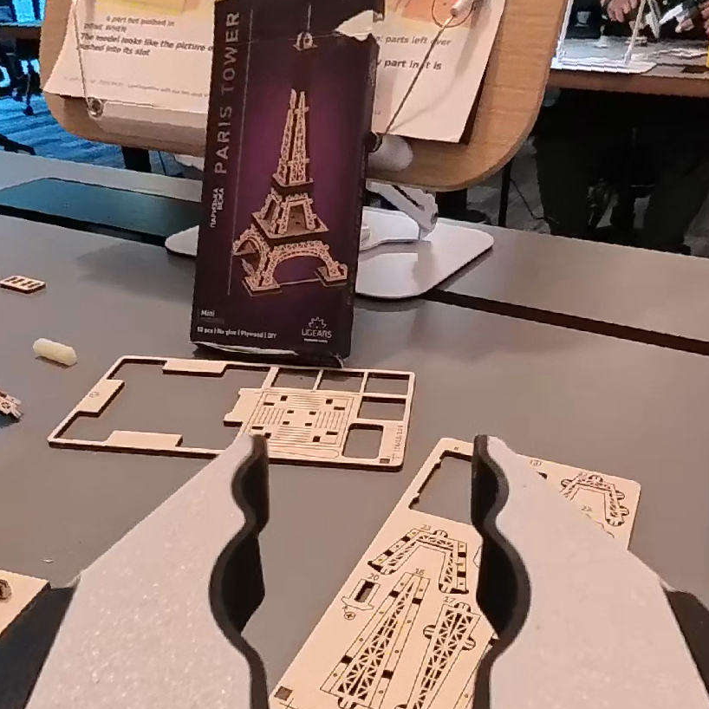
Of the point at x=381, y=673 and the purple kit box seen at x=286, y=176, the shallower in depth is the point at x=381, y=673.
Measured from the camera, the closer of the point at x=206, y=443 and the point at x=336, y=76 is the point at x=206, y=443.
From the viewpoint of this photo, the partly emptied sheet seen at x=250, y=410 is 14 inches away.
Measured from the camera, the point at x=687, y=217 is 78 inches away.
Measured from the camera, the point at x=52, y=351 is 16 inches away.
